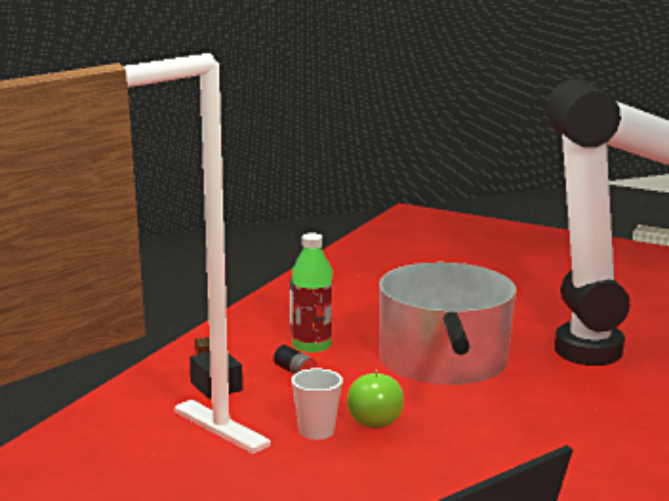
I'd like the distance from the camera to pixel <202, 73>. Report lengths in feet.
4.3 ft.
I wonder if pixel <384, 355> is further away from the camera than the cup near <317, 402>. Write 1 for yes and 0 for no.
1
does the pot near <424, 332> sit further than 12 ft away from the lens
Write 1 for yes and 0 for no.
0
The bottle near <311, 298> and the cup near <317, 402>: distance in feet?
They're about 0.9 ft apart.
what is distance of pixel <488, 391> to the camera
Report lengths in feet.
Somewhere near 5.2 ft.
the depth at the bottle near <311, 298> in feet?
5.5 ft from the camera.
Is pixel <629, 134> further back in the scene than pixel <16, 368>? Write 1 for yes and 0 for no.
1
In terms of distance from the camera, does pixel <544, 275> exceed pixel <216, 210>? Write 1 for yes and 0 for no.
1
